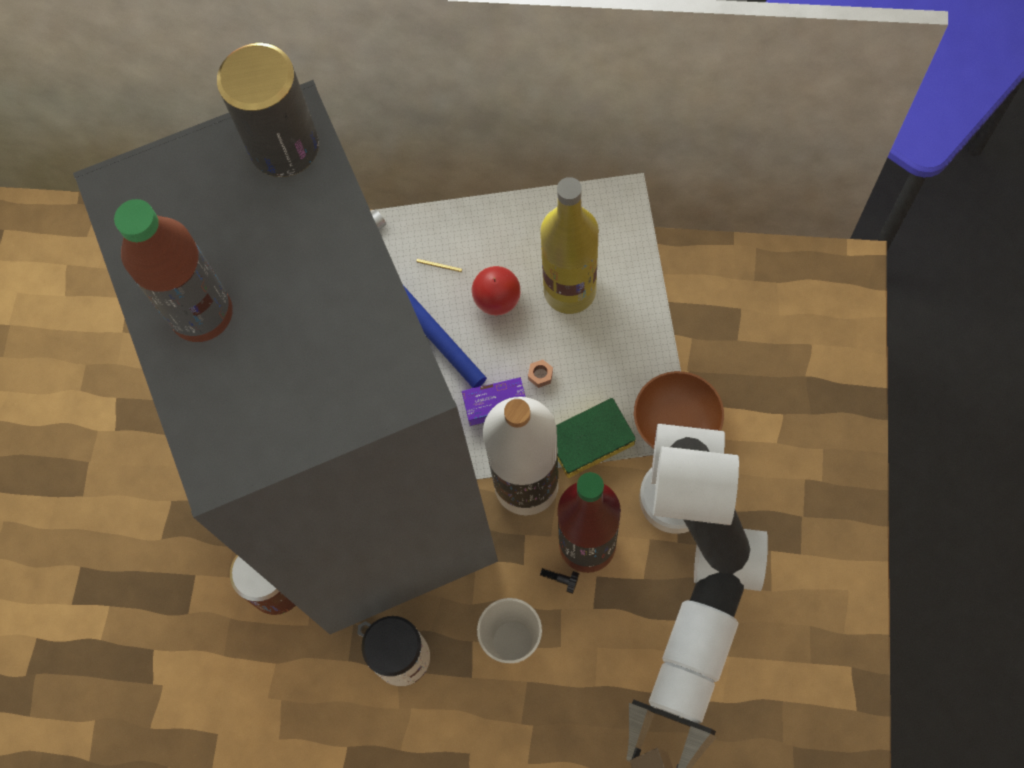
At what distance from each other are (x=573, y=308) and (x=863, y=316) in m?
0.410

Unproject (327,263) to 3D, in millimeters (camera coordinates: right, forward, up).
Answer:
(-167, 1144, 109)

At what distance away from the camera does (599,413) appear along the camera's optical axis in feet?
5.668

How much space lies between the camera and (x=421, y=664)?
159.1 centimetres

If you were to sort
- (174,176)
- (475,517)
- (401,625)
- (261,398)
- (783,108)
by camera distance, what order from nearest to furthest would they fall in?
(261,398) → (174,176) → (475,517) → (401,625) → (783,108)

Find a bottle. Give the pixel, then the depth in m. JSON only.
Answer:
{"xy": [172, 272], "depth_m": 1.002}

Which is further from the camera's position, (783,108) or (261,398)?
(783,108)

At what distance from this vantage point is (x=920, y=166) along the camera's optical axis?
2168 millimetres

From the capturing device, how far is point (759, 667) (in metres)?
1.633

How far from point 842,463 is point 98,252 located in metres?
1.116

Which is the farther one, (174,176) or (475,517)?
(475,517)

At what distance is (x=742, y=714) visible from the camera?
5.295 ft

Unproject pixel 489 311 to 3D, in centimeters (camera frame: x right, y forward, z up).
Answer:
(-3.2, 177.8, 10.2)

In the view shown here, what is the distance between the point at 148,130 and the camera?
80.38 inches

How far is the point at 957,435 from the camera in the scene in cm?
247.8

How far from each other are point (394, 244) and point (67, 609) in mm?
680

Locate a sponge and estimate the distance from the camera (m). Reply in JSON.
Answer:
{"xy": [592, 437], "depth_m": 1.717}

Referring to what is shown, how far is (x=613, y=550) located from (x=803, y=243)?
0.545 metres

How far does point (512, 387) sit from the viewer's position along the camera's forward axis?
174.9 cm
